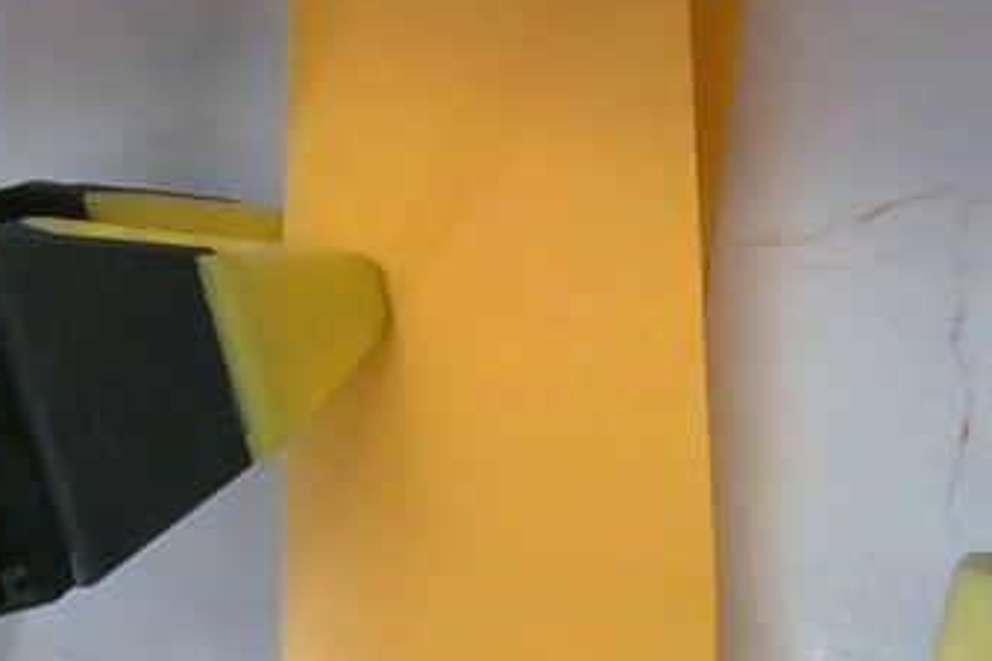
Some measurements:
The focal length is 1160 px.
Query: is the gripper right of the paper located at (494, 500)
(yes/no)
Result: No.
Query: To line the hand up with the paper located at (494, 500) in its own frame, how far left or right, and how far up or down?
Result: 19mm to the right / 72mm down.
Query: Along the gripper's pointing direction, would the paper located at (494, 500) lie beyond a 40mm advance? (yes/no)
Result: Yes.
